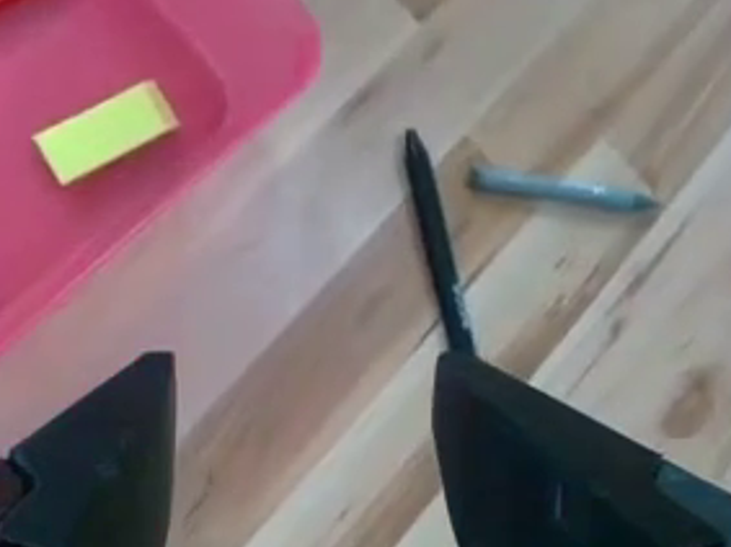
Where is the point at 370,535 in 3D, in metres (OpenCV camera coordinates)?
(0.001, 0.098, 0.321)

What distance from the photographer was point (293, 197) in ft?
1.05

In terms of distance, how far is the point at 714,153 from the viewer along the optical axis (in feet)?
1.32

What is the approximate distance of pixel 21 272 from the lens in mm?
279

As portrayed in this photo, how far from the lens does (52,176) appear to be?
0.28 meters

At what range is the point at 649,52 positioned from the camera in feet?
1.29

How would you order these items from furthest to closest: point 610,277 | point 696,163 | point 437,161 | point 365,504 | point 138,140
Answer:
point 696,163
point 610,277
point 437,161
point 365,504
point 138,140

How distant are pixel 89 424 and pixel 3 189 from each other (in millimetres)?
227

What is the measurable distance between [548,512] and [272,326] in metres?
0.24

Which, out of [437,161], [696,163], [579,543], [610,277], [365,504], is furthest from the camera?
[696,163]

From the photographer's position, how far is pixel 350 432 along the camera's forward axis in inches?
12.66

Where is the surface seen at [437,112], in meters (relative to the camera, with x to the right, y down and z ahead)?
(0.028, -0.066, 0.349)

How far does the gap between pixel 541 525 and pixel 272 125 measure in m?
0.26

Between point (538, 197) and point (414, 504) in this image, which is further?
point (538, 197)

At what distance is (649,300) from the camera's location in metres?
0.38

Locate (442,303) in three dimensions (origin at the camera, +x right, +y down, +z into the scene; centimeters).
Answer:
(2.9, 1.1, 33.8)

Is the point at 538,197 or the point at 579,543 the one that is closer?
the point at 579,543

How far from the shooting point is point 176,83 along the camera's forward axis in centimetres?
30.7

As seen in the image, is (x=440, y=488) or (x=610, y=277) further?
(x=610, y=277)

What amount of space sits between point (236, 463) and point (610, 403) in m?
0.16

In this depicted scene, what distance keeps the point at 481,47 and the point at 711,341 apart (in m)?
0.16

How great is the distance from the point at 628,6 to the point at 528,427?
35.0 centimetres

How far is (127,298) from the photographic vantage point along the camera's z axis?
29.3 centimetres
